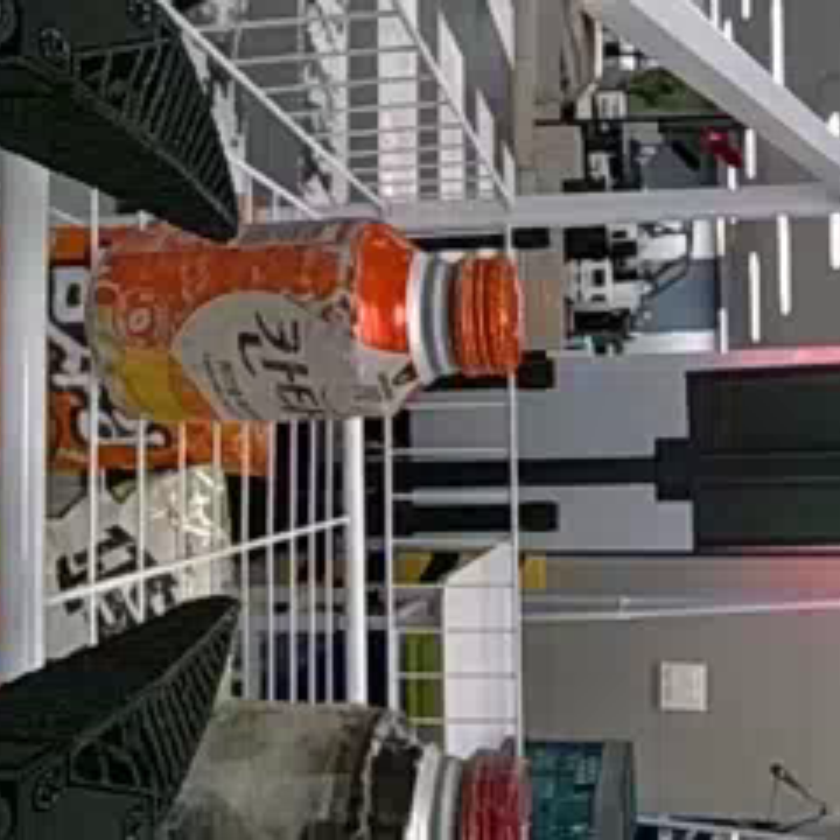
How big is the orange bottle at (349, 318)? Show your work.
Real span: about 13.1 cm
Edge pixels: (89, 328), (519, 312)
Span in pixels = sqrt((519 - 89)^2 + (328 - 312)^2) = 430 px
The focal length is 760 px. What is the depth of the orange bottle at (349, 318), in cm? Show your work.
Distance = focal length * real span / span in pixels = 760 * 13.1 / 430 = 23.2 cm
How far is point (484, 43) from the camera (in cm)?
506.3
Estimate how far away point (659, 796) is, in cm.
204.0
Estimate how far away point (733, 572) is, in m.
2.01
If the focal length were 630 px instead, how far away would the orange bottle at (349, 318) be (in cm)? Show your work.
Distance = focal length * real span / span in pixels = 630 * 13.1 / 430 = 19.2 cm
